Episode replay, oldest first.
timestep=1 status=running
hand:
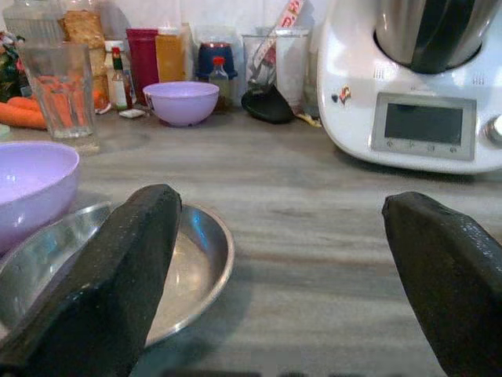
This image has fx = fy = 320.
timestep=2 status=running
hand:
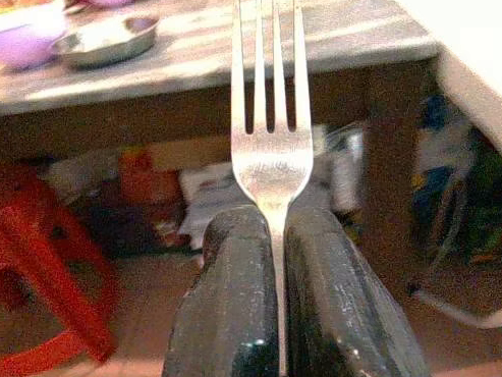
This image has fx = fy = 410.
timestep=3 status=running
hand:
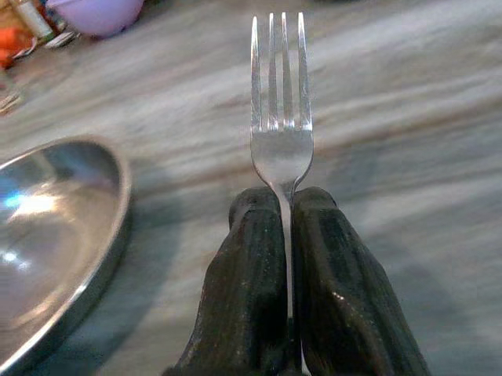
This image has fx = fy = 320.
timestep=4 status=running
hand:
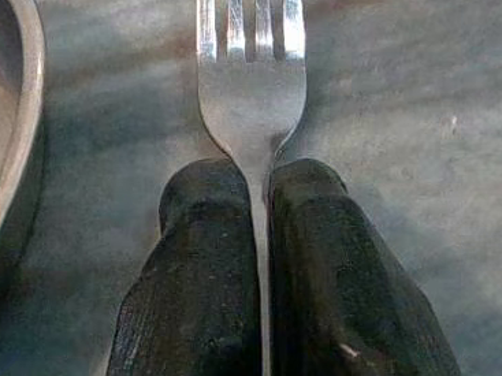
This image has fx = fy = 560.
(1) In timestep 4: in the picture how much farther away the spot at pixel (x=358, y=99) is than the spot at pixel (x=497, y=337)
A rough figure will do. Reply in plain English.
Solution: The depth of the spot at pixel (x=358, y=99) exceeds that of the spot at pixel (x=497, y=337) by 3 centimetres.
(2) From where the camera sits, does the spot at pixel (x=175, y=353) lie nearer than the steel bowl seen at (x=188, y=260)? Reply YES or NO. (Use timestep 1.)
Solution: YES
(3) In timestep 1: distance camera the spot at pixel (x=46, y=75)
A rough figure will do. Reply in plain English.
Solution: Looking through the camera, the spot at pixel (x=46, y=75) is about 40 centimetres away.
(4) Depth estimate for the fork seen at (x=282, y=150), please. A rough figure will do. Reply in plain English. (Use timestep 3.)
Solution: The distance from the camera to the fork seen at (x=282, y=150) is 12 centimetres.
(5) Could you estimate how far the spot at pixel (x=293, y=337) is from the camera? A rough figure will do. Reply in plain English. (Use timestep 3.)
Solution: The range from the camera to the spot at pixel (x=293, y=337) is 7 centimetres.
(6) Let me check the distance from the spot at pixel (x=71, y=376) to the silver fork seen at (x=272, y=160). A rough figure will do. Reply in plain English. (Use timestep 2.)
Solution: distance from the spot at pixel (x=71, y=376) to the silver fork seen at (x=272, y=160) is roughly 110 centimetres
